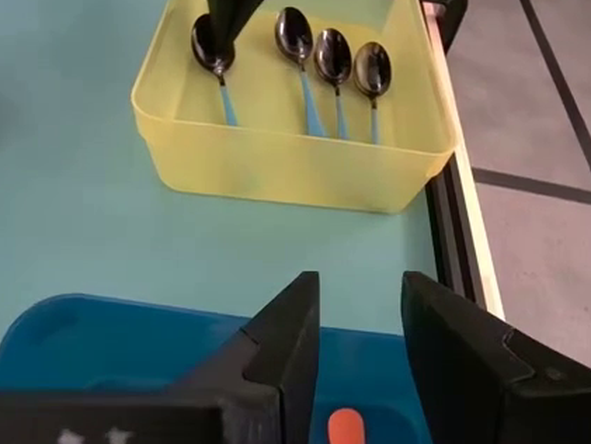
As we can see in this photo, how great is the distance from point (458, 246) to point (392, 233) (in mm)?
43

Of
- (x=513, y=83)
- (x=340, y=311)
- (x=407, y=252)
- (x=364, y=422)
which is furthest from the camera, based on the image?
(x=513, y=83)

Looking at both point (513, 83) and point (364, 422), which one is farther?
point (513, 83)

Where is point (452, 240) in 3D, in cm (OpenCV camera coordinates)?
(10.2, 1.2, 28.8)

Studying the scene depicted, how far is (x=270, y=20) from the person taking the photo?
1.396ft

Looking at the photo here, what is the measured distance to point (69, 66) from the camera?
0.35m

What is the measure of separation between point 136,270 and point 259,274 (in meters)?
0.07

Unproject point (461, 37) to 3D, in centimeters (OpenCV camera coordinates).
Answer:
(79.4, -88.3, 210.7)

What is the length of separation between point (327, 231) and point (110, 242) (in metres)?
0.13

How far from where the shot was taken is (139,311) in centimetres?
18.3

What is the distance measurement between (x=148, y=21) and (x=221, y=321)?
315mm

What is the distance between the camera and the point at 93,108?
12.94 inches

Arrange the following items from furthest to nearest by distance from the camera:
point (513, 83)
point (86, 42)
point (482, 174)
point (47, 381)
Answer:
point (513, 83)
point (482, 174)
point (86, 42)
point (47, 381)

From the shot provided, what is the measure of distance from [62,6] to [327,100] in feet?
0.78

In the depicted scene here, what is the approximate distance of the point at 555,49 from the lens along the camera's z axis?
2185 millimetres

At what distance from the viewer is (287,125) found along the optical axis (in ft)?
1.14

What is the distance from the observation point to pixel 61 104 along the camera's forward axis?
32.6cm

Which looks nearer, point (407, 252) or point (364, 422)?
point (364, 422)

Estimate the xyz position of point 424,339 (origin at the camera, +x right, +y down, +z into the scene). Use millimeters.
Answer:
(26, 23, 88)

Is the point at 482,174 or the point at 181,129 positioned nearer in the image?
the point at 181,129

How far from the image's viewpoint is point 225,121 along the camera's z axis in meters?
0.34

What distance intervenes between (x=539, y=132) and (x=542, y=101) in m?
0.22

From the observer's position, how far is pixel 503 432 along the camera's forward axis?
6.1 cm
